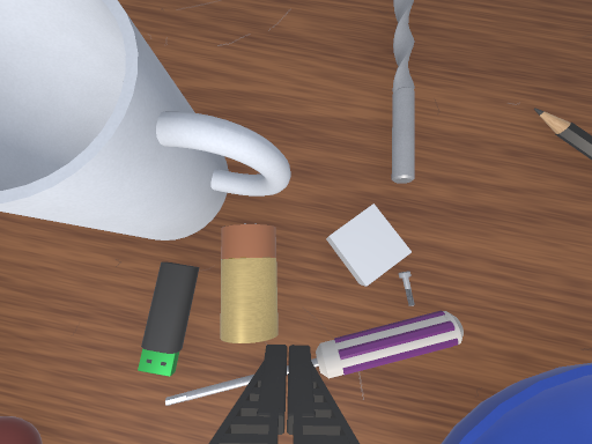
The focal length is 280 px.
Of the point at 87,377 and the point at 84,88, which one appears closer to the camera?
the point at 84,88

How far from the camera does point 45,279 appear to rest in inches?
5.73

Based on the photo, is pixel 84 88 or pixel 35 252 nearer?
pixel 84 88

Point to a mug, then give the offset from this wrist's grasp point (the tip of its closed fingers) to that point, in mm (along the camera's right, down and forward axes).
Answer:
(132,152), offset (-39, -74, -45)

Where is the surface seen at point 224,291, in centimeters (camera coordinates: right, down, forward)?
(-3.1, 3.0, 12.1)

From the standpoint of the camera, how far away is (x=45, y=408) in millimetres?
135

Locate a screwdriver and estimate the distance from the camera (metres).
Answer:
(365, 349), 0.122 metres

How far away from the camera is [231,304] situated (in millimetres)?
118

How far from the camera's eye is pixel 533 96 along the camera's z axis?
15.7 cm

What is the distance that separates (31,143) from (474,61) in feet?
0.722

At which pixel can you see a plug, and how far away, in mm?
(168, 318), 130 mm

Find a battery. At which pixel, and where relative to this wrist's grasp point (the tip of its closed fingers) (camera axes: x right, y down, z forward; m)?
(249,283), offset (-0.016, -0.029, 0.000)

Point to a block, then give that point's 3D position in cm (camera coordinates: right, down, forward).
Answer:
(368, 245), at (3.4, 1.1, 13.0)

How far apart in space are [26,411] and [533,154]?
0.292 m

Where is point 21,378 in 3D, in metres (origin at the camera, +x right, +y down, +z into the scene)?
(-0.136, 0.078, 0.138)

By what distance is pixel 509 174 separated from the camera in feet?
0.492

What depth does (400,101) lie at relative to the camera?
147 mm

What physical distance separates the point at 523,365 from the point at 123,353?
0.645 feet

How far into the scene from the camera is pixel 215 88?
0.161m

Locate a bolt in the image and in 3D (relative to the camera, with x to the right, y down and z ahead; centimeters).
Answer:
(407, 287), at (5.5, 3.2, 13.7)

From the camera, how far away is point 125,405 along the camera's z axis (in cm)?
13.5

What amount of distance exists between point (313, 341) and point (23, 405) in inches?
5.72
